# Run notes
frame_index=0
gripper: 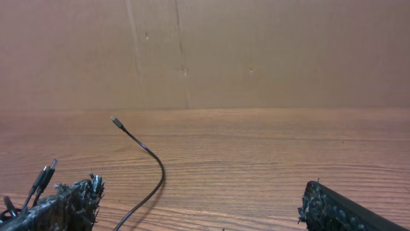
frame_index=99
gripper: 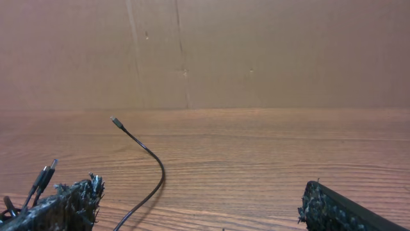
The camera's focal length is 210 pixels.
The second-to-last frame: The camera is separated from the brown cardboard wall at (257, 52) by 22.0 inches.
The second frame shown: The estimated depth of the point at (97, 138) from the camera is 21.0 inches.
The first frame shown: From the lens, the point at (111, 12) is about 23.0 inches away.
